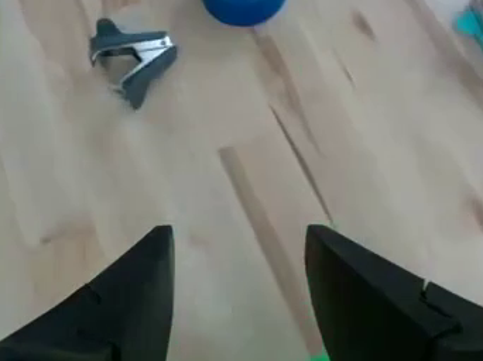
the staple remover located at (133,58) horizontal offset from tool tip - left: 61mm
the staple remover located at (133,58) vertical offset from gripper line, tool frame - up: 18mm
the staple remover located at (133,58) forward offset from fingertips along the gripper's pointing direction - 227mm
